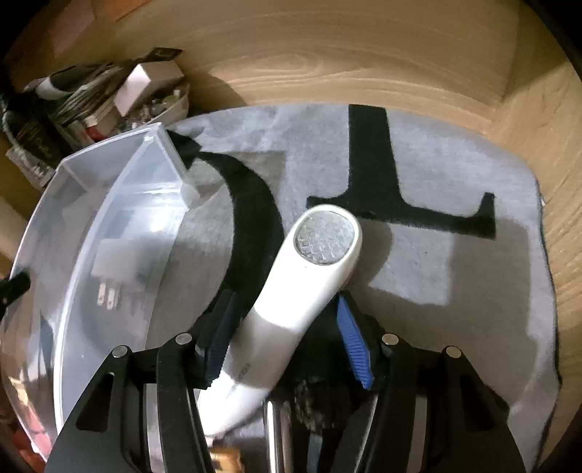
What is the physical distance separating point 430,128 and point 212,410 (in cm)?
28.8

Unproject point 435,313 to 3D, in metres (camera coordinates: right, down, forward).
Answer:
(0.093, 0.045, 0.111)

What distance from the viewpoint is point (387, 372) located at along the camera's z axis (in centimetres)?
6.0

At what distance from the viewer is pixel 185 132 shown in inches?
8.61

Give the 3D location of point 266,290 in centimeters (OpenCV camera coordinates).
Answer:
(-0.9, 2.4, 10.6)

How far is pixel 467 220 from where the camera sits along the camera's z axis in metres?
0.135

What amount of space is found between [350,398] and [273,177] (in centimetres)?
16.4

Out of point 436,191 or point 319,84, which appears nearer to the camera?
point 436,191

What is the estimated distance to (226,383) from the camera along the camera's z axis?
0.088 m

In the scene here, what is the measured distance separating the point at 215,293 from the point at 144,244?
0.213 ft

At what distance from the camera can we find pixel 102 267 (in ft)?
0.299

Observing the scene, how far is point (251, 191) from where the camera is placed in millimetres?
171

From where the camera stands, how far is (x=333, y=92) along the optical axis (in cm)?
23.1

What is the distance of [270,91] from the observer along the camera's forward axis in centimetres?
24.5

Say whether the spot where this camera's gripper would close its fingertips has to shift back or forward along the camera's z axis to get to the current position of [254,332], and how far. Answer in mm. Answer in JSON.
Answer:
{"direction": "back", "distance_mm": 31}

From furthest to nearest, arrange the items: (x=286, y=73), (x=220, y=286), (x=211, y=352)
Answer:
1. (x=286, y=73)
2. (x=220, y=286)
3. (x=211, y=352)

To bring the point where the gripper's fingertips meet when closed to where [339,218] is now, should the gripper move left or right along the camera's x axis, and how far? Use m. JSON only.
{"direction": "right", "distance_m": 0.028}

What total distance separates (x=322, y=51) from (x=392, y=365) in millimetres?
286

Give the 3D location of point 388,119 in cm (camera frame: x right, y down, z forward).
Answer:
(10.5, -12.3, 18.7)

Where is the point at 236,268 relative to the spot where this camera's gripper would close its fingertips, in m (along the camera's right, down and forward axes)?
(-0.033, -0.018, 0.013)

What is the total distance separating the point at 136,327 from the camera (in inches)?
4.68

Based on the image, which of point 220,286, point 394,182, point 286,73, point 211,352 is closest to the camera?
point 211,352

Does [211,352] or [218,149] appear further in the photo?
[218,149]

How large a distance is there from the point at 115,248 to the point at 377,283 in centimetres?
15.9

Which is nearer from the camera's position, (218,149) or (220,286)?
(220,286)

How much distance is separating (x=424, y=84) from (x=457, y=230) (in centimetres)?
19.1

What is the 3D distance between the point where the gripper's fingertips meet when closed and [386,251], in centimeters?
7.1
